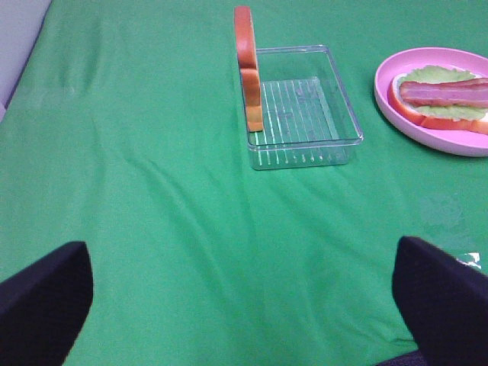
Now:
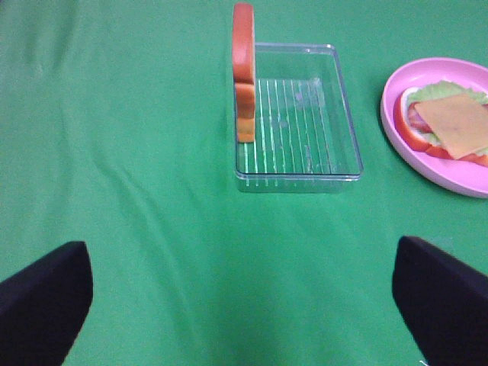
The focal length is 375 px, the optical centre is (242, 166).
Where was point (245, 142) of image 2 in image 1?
[255, 131]
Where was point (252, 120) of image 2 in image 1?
[259, 107]
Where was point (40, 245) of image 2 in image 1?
[81, 226]
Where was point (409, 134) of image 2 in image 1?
[403, 109]
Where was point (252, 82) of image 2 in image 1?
[255, 68]
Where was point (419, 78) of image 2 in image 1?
[407, 67]
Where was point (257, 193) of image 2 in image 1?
[270, 170]
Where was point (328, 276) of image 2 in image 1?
[342, 232]
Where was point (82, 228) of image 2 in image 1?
[117, 209]
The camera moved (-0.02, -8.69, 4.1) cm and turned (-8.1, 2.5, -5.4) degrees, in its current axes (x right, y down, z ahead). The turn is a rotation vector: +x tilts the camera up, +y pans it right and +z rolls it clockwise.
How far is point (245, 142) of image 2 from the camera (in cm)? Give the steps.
Same point in image 1: (255, 131)
Lens distortion: small
Without the rotation = (255, 131) rotated by (8.1, -2.5, 5.4) degrees = (245, 77)
Disparity in y = 77 - 142 = -65 px
Pixels from centre = 77 - 166 = -89 px
Depth = (focal length · move down - pixels from centre · move ahead) / disparity = (375 · (-8.69) - (-89) · 4.1) / (-65) = (-3258.75 - (-364.9)) / (-65) = -2893.85 / (-65) = 44.5 cm
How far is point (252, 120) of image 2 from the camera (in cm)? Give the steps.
Same point in image 1: (259, 107)
Lens distortion: small
Without the rotation = (259, 107) rotated by (8.1, -2.5, 5.4) degrees = (251, 52)
Disparity in y = 52 - 120 = -68 px
Pixels from centre = 52 - 166 = -114 px
Depth = (focal length · move down - pixels from centre · move ahead) / disparity = (375 · (-8.69) - (-114) · 4.1) / (-68) = (-3258.75 - (-467.4)) / (-68) = -2791.35 / (-68) = 41.0 cm
